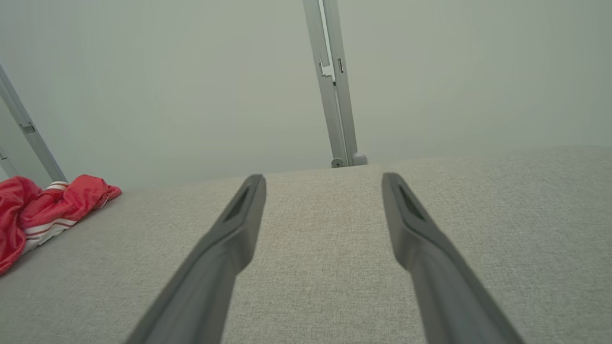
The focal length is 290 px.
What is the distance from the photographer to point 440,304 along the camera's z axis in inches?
2.58

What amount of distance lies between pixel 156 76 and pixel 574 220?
916 mm

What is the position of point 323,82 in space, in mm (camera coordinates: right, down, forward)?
(46, -230, 740)

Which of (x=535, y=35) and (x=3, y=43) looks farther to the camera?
(x=3, y=43)

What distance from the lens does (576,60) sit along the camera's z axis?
0.61m

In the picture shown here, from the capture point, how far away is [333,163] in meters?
0.84

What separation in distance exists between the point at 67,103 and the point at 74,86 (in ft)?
0.23

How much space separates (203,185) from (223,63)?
14.84 inches

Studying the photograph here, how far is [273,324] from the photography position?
250 mm

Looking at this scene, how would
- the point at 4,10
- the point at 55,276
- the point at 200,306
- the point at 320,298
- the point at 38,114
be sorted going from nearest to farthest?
the point at 200,306, the point at 320,298, the point at 55,276, the point at 4,10, the point at 38,114

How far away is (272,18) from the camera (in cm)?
68.7

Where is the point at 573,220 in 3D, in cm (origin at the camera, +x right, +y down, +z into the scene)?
(26.3, 4.8, 27.6)

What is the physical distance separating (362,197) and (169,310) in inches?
13.33

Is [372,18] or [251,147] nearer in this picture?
[372,18]

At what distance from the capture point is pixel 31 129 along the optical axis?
0.95m

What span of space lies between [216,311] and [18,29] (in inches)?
46.46

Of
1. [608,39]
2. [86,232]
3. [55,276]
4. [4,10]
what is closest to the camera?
[55,276]

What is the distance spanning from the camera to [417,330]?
0.719ft

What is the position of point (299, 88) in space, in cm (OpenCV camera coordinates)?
(-1.7, -21.9, 75.7)

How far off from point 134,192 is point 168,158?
0.36 m

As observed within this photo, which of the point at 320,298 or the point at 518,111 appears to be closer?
the point at 320,298

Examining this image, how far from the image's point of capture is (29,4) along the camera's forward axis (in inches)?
30.04

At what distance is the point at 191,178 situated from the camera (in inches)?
37.18
